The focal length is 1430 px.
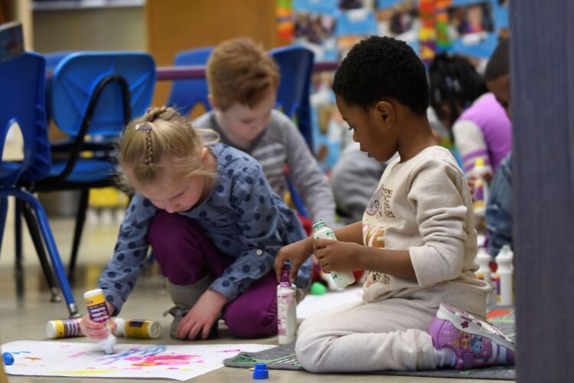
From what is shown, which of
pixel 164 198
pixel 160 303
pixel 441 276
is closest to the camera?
pixel 441 276

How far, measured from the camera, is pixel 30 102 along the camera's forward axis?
4.67 metres

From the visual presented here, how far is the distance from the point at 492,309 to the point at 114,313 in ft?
4.04

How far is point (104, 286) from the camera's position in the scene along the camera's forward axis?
3736 millimetres

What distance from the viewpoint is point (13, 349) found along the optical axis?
3578 millimetres

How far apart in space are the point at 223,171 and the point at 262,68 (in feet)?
4.30

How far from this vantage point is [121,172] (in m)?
3.93

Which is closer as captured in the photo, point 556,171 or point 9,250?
point 556,171

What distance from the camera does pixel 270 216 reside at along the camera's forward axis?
12.9 feet

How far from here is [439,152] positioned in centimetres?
303

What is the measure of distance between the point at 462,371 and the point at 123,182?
46.2 inches

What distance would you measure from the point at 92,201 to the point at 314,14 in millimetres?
4426

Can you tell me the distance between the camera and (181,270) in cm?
394

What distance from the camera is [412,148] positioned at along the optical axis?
10.1 feet

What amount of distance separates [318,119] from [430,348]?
7939 mm

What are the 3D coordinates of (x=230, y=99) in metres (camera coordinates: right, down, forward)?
(-0.20, -0.33, 5.07)

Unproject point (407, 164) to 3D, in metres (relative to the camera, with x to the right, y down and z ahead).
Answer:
(0.26, -0.06, 3.06)

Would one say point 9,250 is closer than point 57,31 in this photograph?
Yes

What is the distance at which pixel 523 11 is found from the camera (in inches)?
82.7

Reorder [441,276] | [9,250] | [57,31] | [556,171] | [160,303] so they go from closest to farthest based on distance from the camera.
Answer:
[556,171]
[441,276]
[160,303]
[9,250]
[57,31]

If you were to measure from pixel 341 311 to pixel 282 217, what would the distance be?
37.9 inches

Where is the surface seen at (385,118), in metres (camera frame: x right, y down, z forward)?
(0.21, -0.16, 3.07)

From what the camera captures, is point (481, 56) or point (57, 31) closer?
point (481, 56)
